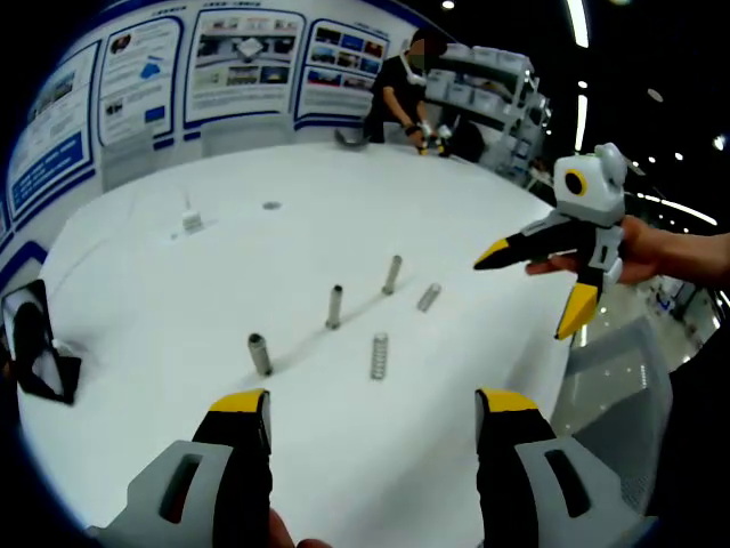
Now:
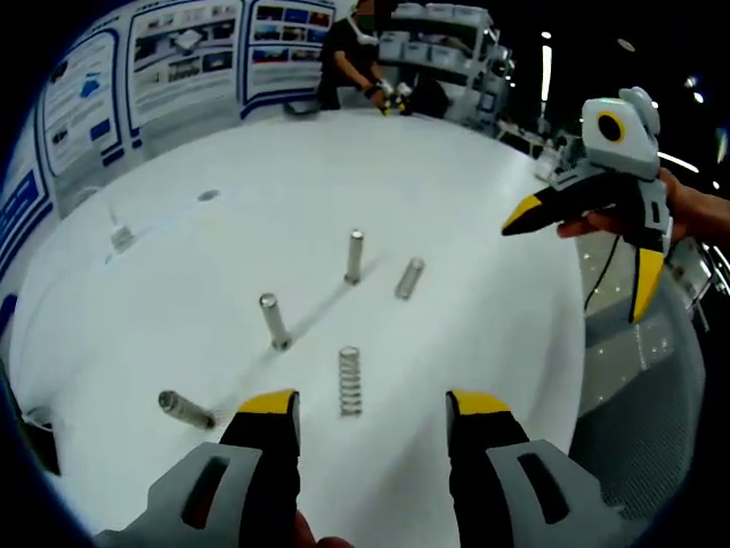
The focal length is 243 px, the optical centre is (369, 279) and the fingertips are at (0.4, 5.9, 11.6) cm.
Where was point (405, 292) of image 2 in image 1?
[424, 307]
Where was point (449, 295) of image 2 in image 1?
[456, 314]
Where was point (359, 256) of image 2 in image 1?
[396, 274]
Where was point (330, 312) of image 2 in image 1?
[368, 312]
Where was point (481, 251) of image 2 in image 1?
[487, 285]
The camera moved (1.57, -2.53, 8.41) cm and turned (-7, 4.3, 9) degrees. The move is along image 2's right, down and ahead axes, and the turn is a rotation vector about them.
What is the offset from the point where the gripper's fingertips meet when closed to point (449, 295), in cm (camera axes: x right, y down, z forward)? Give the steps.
Same point in image 1: (456, 314)
Lens distortion: small
With the camera's turn undone = (456, 314) rotated by (7, -4.3, -9) degrees = (437, 272)
Disparity in y = 272 - 295 = -23 px
Pixels from centre = 272 - 279 = -7 px
Depth = (focal length * move down - pixels from centre * move ahead) / disparity = (243 * (-2.53) - (-7) * 8.41) / (-23) = (-614.79 - (-58.87)) / (-23) = -555.92 / (-23) = 24.2 cm
Right of the camera: about 8.4 cm
Down from the camera: about 1.6 cm
Offset = (right, down, depth) - fingertips = (8.4, 1.6, 24.2) - (0.4, 5.9, 11.6) = (8.0, -4.3, 12.6) cm
Between the fingers? no
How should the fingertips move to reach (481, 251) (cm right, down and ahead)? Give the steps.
Same point in image 1: (487, 285)
Lens distortion: too large to triangulate
Depth by eye: about 30.7 cm
Right of the camera: about 15.5 cm
Down from the camera: about -3.9 cm
Offset = (right, down, depth) - fingertips = (15.5, -3.9, 30.7) - (0.4, 5.9, 11.6) = (15.1, -9.8, 19.1) cm
Between the fingers? no
